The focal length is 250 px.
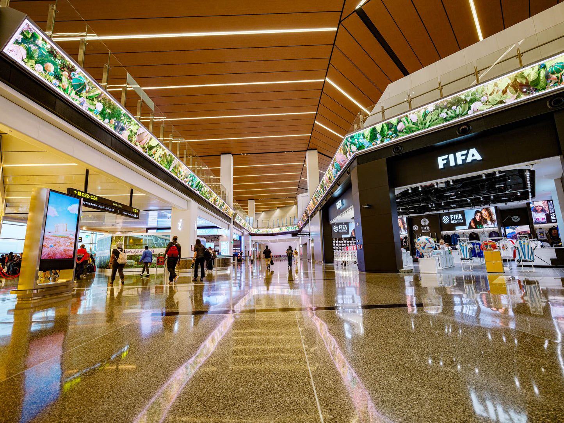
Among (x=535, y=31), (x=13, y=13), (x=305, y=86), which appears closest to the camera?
(x=13, y=13)

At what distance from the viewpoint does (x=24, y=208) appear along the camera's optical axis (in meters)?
15.8

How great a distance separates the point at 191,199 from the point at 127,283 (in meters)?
6.81

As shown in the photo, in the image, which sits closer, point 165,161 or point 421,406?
point 421,406

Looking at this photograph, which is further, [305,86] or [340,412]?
[305,86]

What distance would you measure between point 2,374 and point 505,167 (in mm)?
11671

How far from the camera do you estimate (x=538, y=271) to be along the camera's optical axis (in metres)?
9.18

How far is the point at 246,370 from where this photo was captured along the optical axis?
1813 millimetres

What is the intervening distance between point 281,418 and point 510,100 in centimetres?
1039

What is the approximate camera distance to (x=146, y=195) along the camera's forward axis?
40.9 feet

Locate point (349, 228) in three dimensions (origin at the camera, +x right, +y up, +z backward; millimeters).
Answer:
(5520, -1380, -20547)

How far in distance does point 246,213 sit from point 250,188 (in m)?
4.37

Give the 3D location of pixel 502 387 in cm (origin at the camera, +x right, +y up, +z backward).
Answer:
(127, -102, -146)

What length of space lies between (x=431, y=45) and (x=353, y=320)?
1227 centimetres

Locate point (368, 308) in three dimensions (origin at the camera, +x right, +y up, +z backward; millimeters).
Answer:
(1279, -1438, -3748)

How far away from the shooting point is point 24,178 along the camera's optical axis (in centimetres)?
1151

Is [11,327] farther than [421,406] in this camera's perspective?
Yes

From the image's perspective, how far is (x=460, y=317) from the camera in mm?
3057

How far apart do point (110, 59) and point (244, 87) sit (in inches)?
241

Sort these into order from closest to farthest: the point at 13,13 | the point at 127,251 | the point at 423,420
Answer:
the point at 423,420 < the point at 13,13 < the point at 127,251

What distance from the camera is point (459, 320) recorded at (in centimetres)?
291

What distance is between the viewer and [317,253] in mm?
22875

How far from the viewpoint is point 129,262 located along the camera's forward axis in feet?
52.2
